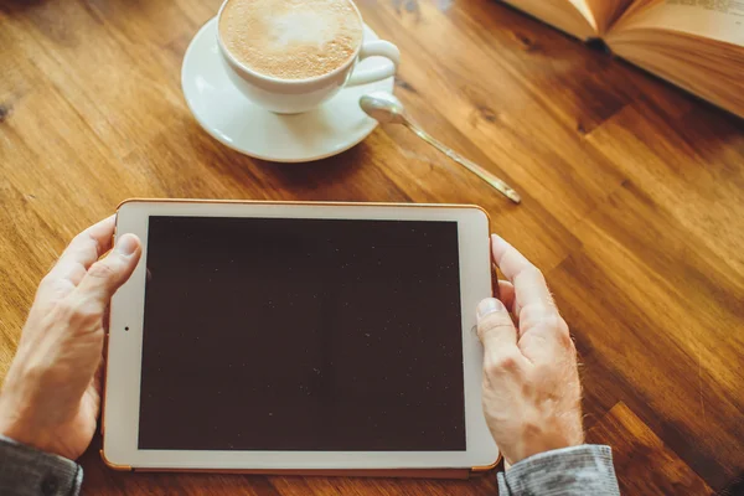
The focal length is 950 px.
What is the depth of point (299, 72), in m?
0.62
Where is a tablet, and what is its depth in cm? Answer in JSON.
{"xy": [299, 337], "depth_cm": 60.4}
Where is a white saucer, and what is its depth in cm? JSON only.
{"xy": [265, 124], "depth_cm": 65.9}
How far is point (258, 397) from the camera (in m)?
0.60
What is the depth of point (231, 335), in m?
0.60
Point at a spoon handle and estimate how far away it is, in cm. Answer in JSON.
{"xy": [468, 164], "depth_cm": 67.5}
